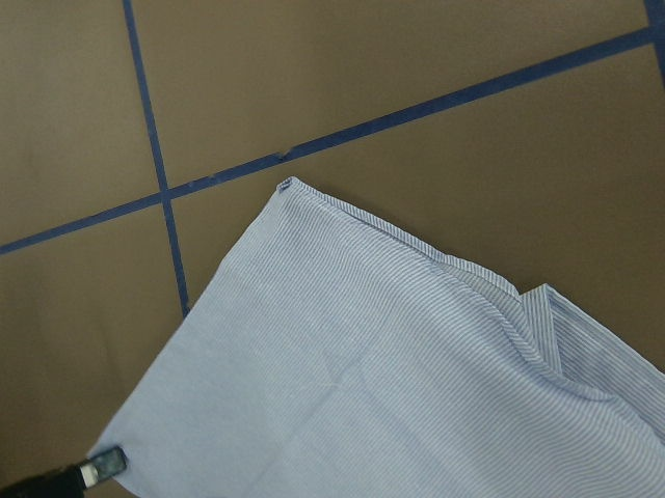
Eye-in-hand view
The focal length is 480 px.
The scene depth at the spot at (x=640, y=274) is 29.0 cm.
The scene depth at the spot at (x=160, y=436) is 43.5 cm.
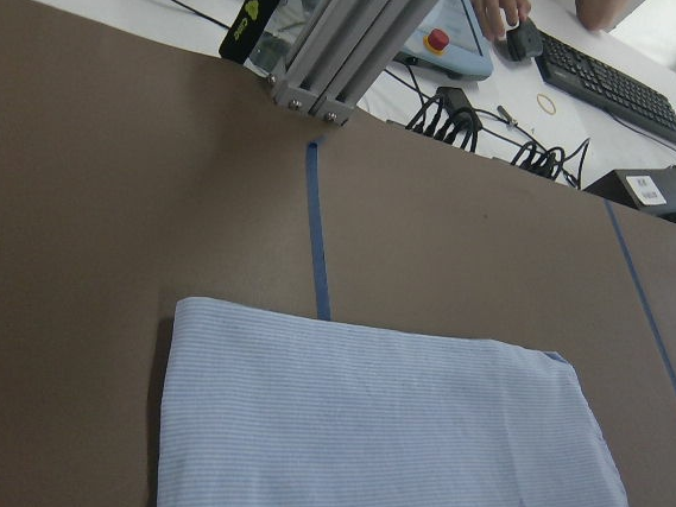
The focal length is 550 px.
The scene depth at the spot at (x=42, y=429) is 24.9 cm.
The scene depth at the spot at (x=152, y=128) is 36.5 cm.
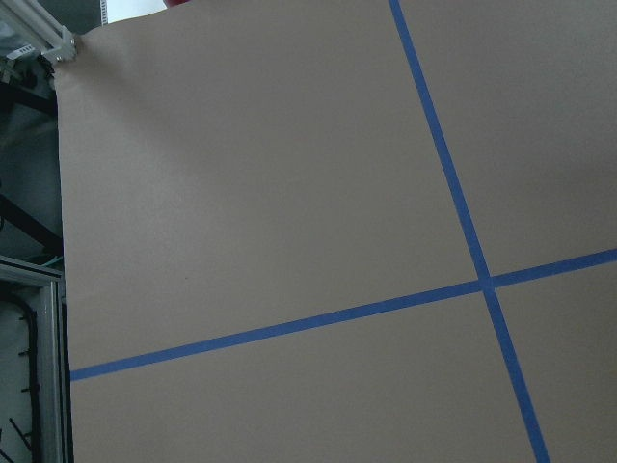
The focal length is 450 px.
The scene depth at the spot at (x=575, y=147) is 39.4 cm.
The scene depth at the spot at (x=520, y=357) is 36.0 cm.
